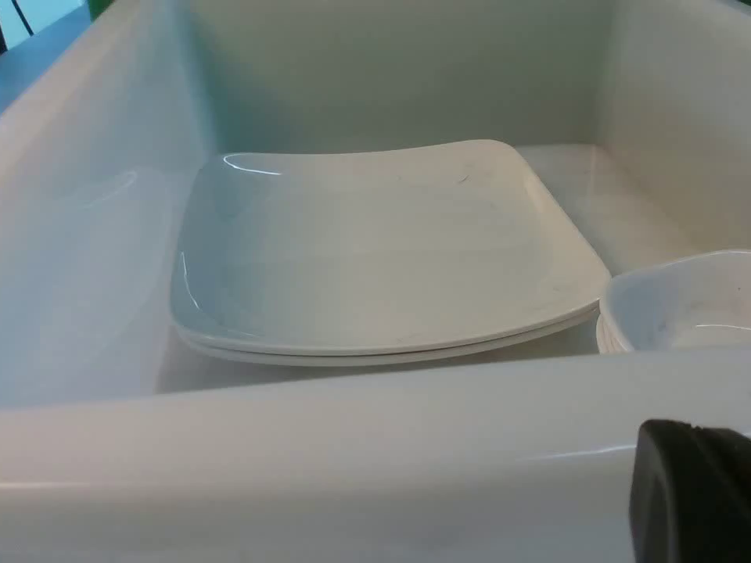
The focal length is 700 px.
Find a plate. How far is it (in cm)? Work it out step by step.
Location: (394, 251)
Edges: (175, 261), (585, 239)
Apparent size = √((585 − 175)² + (261 − 239)²) = 411 px
Physical size ≈ 23.3 cm
Distance = focal length × physical size ÷ apparent size = 700 × 23.3 ÷ 411 = 39.7 cm
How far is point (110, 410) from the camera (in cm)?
13.8
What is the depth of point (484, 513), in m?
0.13
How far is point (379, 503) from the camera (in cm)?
12.6
